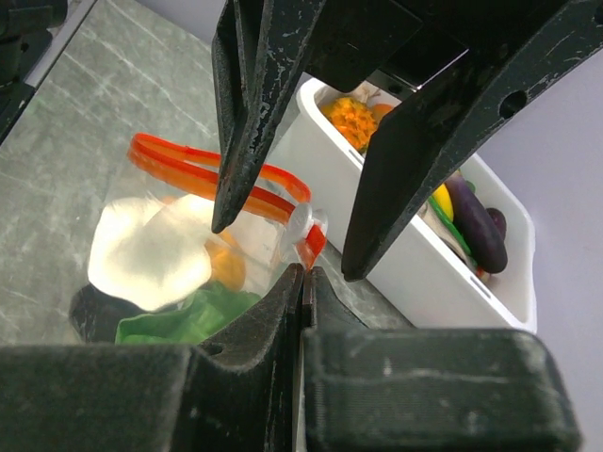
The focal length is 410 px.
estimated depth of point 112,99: 49 centimeters.
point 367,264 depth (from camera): 15 centimeters.
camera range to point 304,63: 12 centimeters.
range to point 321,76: 17 centimeters.
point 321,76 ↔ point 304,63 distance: 6 centimeters.
